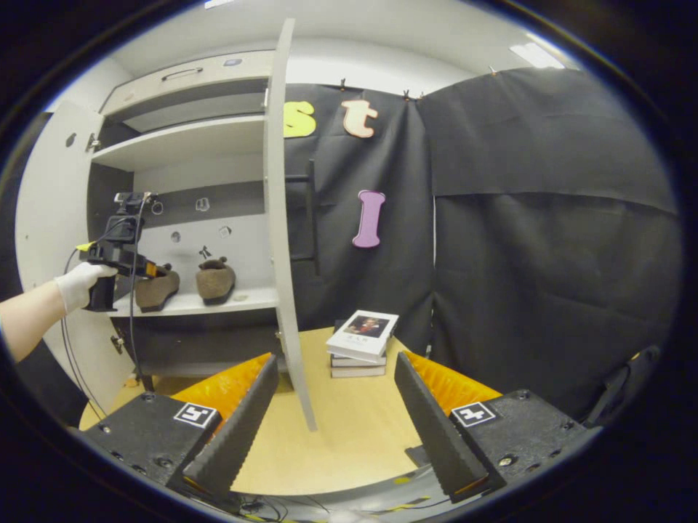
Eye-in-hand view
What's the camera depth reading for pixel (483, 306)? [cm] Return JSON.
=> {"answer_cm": 92.1}
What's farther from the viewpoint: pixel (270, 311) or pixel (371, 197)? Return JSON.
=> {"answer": "pixel (371, 197)"}
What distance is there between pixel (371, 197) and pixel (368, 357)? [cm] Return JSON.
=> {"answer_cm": 78.9}
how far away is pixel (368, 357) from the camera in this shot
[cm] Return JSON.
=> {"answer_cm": 63.0}
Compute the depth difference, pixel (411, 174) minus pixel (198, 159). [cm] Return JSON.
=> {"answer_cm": 52.2}
